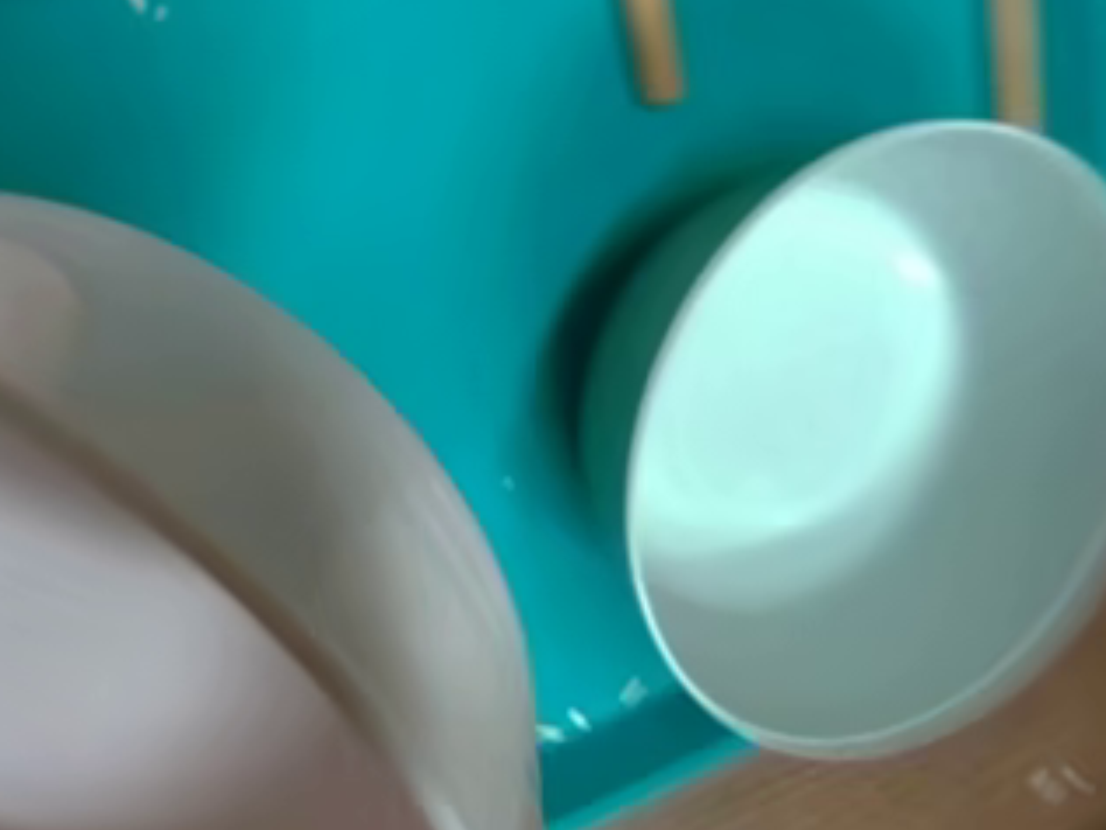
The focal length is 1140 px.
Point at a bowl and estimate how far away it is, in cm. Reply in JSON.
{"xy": [880, 390], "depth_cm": 26.2}
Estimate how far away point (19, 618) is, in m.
0.129
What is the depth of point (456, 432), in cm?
22.9
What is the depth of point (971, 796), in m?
0.327
